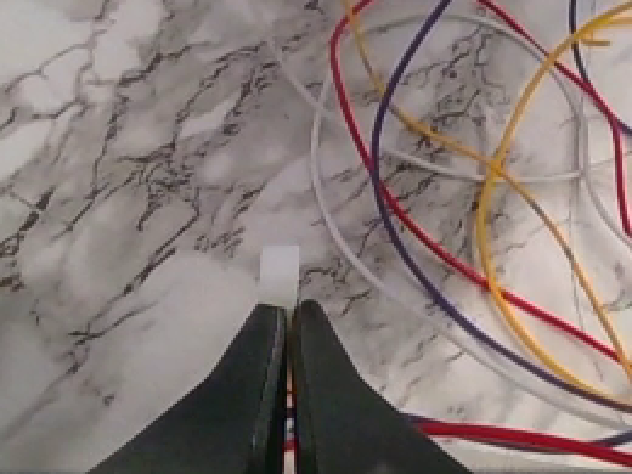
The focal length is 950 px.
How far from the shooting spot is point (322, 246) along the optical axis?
229 mm

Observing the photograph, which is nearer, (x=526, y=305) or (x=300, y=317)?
(x=300, y=317)

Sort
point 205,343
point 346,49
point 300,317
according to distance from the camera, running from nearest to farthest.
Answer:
1. point 300,317
2. point 205,343
3. point 346,49

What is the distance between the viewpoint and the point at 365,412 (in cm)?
9.9

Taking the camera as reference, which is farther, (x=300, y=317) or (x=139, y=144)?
(x=139, y=144)

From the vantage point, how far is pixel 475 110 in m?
0.269

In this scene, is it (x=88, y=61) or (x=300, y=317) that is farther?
(x=88, y=61)

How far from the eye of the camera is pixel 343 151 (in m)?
0.247

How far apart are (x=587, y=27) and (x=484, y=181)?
8.2 cm

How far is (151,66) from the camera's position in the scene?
24.1 centimetres

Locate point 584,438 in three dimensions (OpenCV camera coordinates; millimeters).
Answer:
(63, 47, 224)

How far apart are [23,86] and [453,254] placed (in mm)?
113

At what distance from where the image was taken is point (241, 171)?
233 millimetres

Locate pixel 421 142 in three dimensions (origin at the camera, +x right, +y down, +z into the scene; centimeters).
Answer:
(2.8, -2.6, 25.6)

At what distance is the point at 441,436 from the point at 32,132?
0.116m

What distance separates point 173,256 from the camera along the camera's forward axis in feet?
0.707

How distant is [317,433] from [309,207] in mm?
144

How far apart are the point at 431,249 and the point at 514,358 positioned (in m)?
0.033

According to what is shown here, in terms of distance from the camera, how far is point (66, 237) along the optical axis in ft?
0.686

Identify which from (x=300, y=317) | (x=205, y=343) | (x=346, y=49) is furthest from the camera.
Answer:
(x=346, y=49)

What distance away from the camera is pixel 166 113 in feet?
0.771

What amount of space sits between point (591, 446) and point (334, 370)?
0.429ft

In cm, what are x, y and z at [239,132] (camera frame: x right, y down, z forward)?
(-1.9, -2.6, 23.9)
